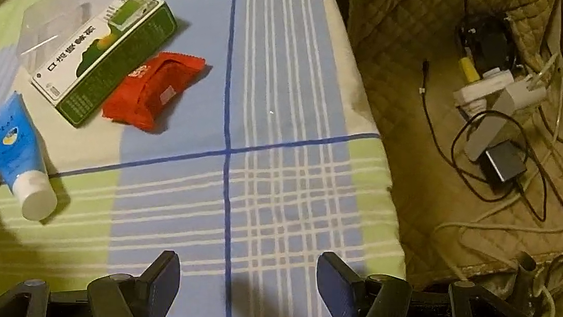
(1) When pixel columns are numbered from the right, which object has the smaller column index, the red packet at (141, 97) or the blue tube?
A) the red packet
B) the blue tube
Solution: A
(2) Laying a cloth over one half of the frame, left or right, which half leaves the blue tube uncovered?
A) left
B) right
Solution: B
